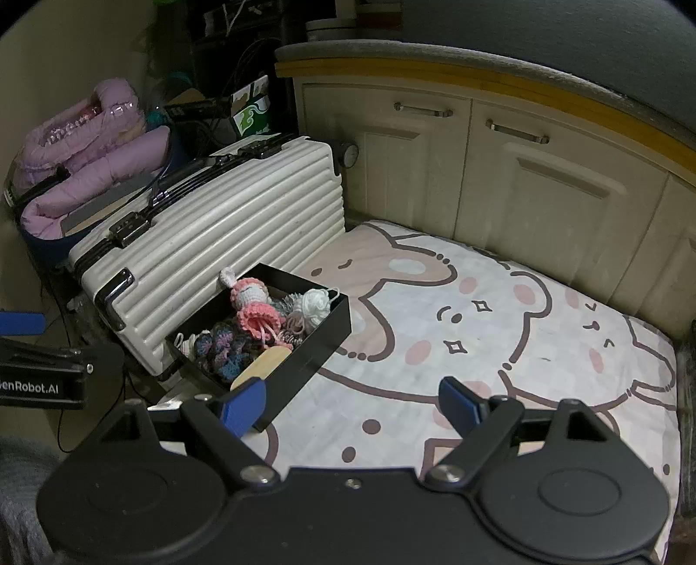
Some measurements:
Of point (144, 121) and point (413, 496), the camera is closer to point (413, 496).
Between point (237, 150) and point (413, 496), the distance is 64cm.
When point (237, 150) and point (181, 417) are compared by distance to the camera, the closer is point (181, 417).
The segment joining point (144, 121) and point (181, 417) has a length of 87cm.
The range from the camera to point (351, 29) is 52cm.
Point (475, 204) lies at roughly 55cm from the camera.
